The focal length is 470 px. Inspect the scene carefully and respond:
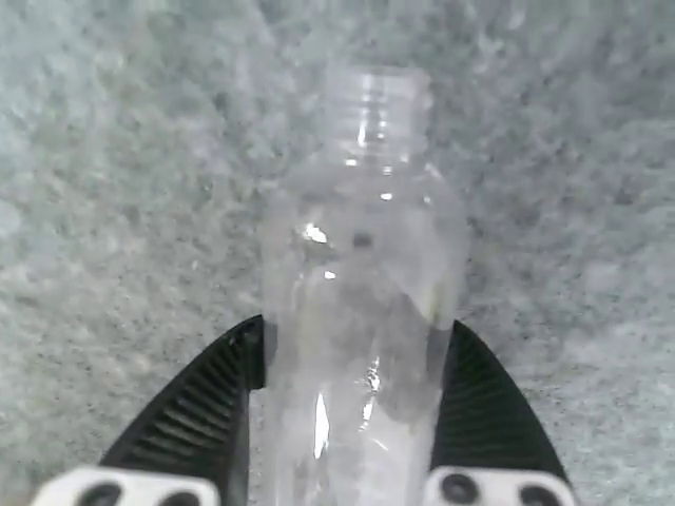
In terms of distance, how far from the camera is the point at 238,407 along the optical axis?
9.7 centimetres

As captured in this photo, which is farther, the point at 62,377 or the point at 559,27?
the point at 62,377

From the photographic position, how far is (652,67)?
3.99 inches

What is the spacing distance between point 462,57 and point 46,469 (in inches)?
7.44

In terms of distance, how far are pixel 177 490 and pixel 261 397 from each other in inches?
2.57

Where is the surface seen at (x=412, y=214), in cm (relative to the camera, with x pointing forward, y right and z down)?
(11.2, 1.6, -0.9)

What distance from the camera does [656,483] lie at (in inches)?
5.97

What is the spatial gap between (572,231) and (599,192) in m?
0.011

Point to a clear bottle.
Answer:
[364, 242]

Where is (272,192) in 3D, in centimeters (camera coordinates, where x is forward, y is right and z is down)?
(11.8, -1.8, -1.5)

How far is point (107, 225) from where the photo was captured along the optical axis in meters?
0.125

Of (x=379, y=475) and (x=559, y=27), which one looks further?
(x=379, y=475)

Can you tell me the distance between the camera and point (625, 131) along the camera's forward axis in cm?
10.7

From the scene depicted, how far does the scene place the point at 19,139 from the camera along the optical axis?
117 mm

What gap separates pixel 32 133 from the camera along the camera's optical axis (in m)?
0.116

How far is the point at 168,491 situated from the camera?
2.89 inches

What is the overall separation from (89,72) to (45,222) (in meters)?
0.043
